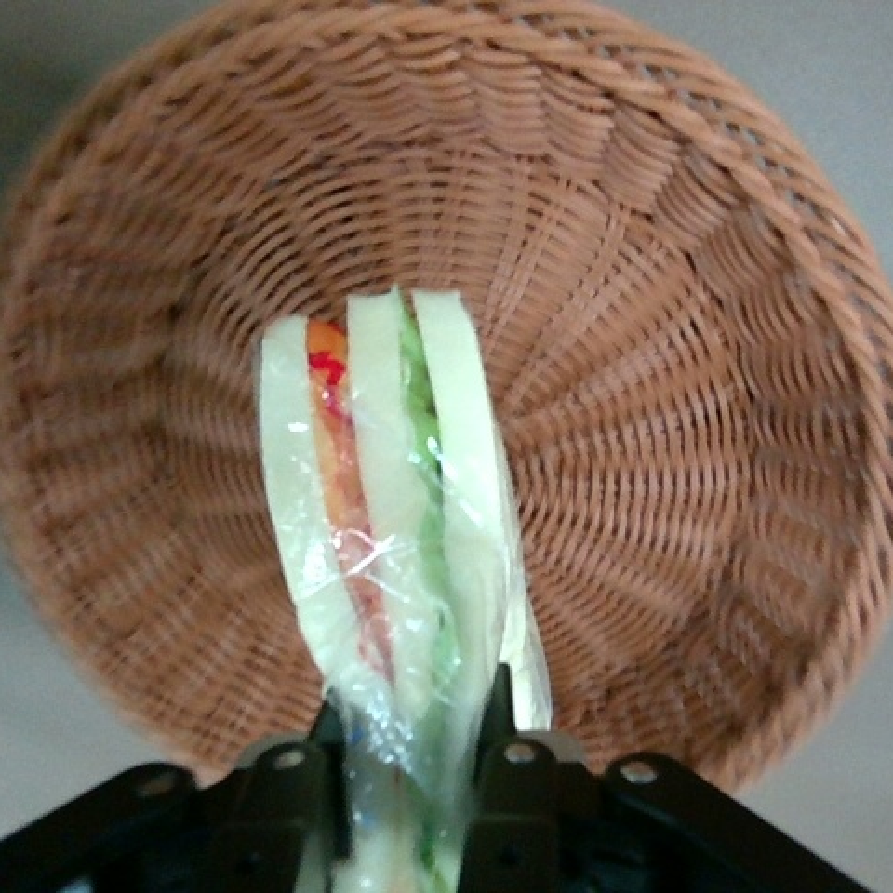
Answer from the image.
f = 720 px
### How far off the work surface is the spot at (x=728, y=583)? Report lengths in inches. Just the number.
0.6

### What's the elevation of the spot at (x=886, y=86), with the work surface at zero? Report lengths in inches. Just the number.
0.0

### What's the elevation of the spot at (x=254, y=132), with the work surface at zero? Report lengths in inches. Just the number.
1.3

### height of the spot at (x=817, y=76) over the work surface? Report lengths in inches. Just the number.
0.0

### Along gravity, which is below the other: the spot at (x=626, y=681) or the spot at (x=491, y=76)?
spot at (x=626, y=681)

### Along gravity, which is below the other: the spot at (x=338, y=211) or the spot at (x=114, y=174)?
spot at (x=338, y=211)

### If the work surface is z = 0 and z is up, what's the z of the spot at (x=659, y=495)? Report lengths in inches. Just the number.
0.6

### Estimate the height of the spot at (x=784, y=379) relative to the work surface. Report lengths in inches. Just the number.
1.1

